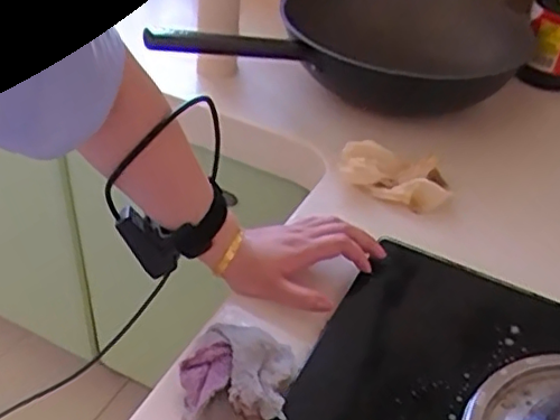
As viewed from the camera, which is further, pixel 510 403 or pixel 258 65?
pixel 258 65

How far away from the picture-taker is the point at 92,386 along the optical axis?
5.057ft

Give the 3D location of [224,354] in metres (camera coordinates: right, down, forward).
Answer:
(-0.043, 0.112, 0.502)

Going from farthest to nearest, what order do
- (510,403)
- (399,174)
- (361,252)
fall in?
1. (399,174)
2. (361,252)
3. (510,403)

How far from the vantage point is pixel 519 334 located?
1.940 feet

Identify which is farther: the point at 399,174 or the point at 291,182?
the point at 291,182

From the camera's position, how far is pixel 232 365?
0.495 meters

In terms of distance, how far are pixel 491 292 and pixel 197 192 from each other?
0.301 m

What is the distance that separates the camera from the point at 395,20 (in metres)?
1.051

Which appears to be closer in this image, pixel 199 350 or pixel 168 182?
pixel 199 350

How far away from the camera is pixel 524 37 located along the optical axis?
975 mm

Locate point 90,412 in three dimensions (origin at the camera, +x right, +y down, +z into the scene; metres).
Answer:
(-0.444, 0.473, 1.495)

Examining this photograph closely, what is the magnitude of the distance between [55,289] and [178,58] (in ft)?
1.982

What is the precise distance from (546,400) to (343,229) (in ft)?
0.743

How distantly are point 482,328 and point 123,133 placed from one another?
1.195ft

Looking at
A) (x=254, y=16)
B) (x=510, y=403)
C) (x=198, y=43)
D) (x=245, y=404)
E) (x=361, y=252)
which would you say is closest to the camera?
(x=245, y=404)

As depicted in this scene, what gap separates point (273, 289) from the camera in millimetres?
587

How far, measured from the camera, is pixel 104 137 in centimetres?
53.8

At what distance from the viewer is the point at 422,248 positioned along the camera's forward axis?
68.4cm

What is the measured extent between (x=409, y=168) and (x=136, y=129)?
33.2 cm

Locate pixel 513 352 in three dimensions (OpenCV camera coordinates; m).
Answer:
(0.205, 0.125, 0.578)

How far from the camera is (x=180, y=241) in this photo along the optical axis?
0.588m

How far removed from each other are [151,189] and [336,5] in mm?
612
